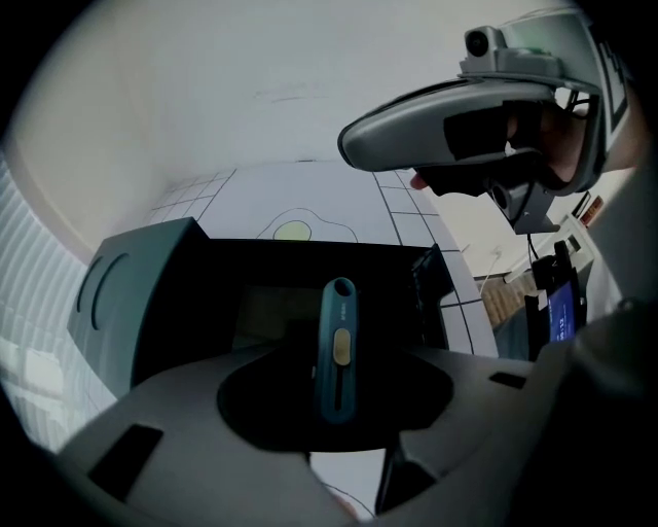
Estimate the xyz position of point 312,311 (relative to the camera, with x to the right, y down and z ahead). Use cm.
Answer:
(-1.7, 4.6, 14.1)

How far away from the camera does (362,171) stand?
0.26m

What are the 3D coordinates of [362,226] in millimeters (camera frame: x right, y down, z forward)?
(39, -44, 184)

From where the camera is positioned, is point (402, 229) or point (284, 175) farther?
point (284, 175)

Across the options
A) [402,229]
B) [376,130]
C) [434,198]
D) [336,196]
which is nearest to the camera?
[376,130]

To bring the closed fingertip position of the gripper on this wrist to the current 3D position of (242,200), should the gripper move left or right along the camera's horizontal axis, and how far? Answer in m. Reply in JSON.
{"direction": "left", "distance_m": 0.150}

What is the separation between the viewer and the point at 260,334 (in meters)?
0.13

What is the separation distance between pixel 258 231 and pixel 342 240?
0.349 ft

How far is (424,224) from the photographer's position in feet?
0.61

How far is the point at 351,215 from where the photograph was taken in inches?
7.67

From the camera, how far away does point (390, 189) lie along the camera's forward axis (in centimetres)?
22.8

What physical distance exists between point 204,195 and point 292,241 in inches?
10.69

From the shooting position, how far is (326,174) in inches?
9.99

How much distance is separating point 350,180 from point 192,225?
23.0 cm

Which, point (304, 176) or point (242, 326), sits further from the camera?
point (304, 176)

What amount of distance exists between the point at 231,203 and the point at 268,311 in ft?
0.63

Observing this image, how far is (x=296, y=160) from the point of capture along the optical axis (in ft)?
0.96

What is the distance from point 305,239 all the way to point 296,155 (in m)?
0.23

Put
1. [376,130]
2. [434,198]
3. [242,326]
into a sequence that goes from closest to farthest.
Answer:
[376,130], [242,326], [434,198]

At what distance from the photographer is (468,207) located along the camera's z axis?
15.32 inches

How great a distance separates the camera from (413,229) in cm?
18.2

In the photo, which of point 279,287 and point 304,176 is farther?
point 304,176

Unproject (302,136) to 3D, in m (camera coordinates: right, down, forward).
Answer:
(-0.055, -0.250, 0.255)

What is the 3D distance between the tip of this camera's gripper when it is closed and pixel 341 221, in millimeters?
131

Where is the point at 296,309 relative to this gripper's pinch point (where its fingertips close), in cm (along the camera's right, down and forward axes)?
(-4.0, -0.9, 3.2)

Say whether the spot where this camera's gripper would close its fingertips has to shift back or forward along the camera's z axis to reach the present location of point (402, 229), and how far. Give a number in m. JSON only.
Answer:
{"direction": "forward", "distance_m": 0.072}

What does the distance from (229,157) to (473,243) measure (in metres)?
0.89
